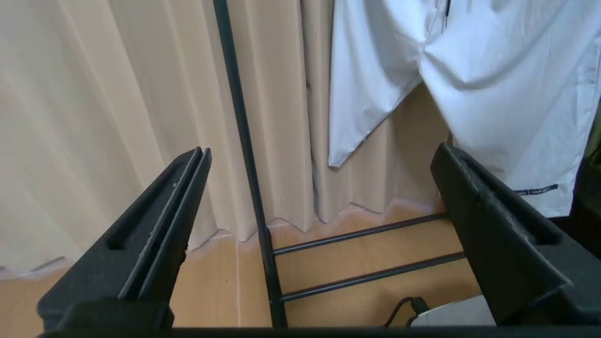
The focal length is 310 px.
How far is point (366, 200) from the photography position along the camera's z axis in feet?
3.510

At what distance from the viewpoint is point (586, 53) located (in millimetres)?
512

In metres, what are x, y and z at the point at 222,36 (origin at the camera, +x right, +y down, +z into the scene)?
(-0.132, -0.230, 0.536)

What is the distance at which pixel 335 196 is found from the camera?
1.032 m

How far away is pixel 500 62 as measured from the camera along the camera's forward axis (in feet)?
1.884

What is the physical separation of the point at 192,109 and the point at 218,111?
89 millimetres

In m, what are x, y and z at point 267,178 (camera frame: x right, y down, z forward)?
(-0.099, 0.037, 1.000)

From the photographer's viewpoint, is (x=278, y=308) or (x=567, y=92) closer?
(x=567, y=92)

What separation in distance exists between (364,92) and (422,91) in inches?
6.88

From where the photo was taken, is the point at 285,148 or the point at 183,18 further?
the point at 285,148

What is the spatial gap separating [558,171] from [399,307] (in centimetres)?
49.1

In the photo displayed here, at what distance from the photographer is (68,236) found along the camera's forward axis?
3.057 ft

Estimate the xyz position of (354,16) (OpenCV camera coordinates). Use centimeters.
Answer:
(12.8, -34.1, 69.1)

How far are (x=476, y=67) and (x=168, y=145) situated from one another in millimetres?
736

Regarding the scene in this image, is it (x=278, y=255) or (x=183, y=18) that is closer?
(x=183, y=18)

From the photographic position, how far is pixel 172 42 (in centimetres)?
71.4

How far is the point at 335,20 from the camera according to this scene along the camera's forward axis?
721mm

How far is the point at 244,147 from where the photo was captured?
2.172 ft

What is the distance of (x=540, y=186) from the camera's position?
66.5 centimetres

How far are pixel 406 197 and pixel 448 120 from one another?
49.6cm

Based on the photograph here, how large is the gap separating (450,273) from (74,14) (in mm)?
1136
